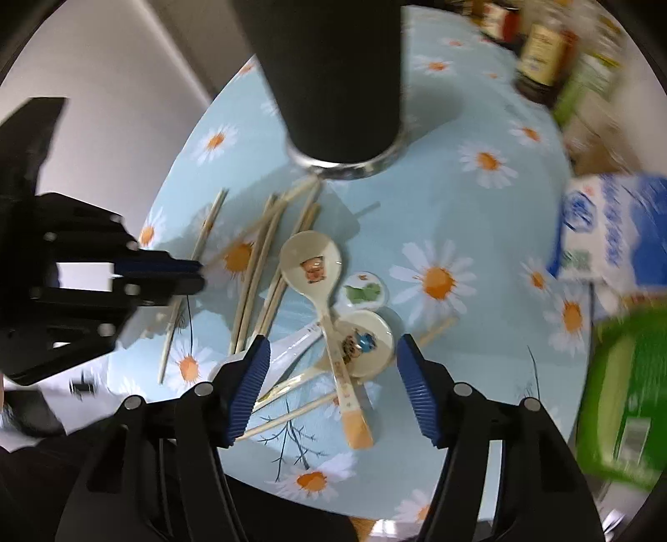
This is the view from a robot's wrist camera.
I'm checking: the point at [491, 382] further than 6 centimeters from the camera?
yes
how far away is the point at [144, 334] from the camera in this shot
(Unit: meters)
roughly 0.194 meters
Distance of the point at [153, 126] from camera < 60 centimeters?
no
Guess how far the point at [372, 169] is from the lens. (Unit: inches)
roughly 7.8 inches
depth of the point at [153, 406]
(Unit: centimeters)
roughly 6.3 centimeters
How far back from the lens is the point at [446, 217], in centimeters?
roughly 17.9 centimeters
